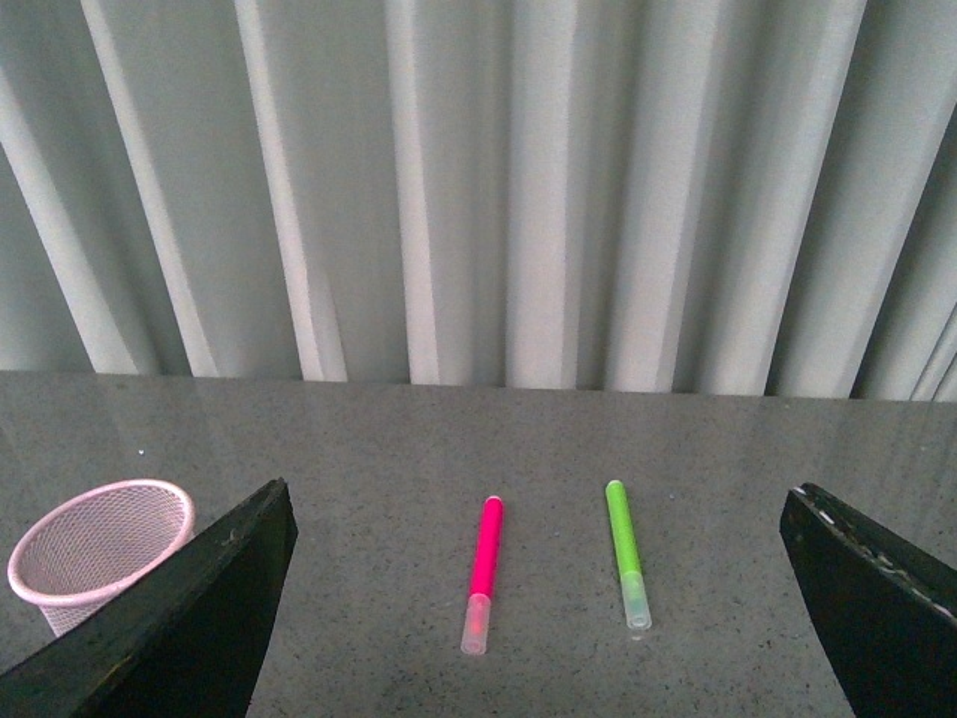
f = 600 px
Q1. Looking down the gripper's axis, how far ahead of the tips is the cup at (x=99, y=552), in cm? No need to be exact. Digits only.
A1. 18

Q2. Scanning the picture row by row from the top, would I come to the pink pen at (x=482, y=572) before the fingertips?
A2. no

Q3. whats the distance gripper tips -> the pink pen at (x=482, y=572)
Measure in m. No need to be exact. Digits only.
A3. 0.34

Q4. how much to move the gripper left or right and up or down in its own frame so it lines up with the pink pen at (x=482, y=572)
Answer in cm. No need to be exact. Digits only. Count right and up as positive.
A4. -1, -26

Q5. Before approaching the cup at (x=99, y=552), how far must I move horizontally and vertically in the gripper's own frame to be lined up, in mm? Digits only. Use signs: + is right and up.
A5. -238, -206

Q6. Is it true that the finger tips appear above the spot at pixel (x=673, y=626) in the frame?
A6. yes

